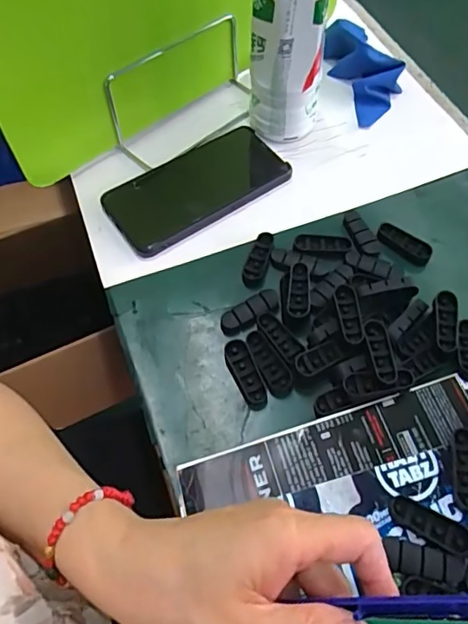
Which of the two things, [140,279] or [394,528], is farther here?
[140,279]

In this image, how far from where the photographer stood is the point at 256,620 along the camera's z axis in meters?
0.23

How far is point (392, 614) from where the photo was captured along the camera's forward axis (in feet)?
0.78

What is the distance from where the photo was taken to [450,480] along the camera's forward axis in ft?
1.09

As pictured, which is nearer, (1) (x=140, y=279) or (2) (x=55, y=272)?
(1) (x=140, y=279)

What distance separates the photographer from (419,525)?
31.3 centimetres

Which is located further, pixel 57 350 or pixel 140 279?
pixel 57 350

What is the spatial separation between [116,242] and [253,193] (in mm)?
124

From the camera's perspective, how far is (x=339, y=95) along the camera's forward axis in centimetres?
51.4

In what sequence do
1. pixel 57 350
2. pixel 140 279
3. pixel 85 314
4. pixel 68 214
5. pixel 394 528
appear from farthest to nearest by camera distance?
1. pixel 85 314
2. pixel 68 214
3. pixel 57 350
4. pixel 140 279
5. pixel 394 528

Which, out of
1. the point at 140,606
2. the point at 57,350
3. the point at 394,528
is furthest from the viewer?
the point at 57,350

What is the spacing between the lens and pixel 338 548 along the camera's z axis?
24.4cm

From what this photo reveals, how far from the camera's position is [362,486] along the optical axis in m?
0.33

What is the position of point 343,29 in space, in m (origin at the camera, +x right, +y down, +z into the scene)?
(0.112, -0.292, 0.495)

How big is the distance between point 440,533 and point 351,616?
9.8 cm

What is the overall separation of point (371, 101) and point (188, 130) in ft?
0.62

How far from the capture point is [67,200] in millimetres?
1053

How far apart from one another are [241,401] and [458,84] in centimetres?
44.1

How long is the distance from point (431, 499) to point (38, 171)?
1.267 ft

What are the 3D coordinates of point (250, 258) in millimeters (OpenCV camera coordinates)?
(14, -45, 416)

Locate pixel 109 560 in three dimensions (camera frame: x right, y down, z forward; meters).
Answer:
(-0.055, 0.109, 0.252)

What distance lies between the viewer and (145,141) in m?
0.49

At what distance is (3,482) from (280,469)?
0.512ft
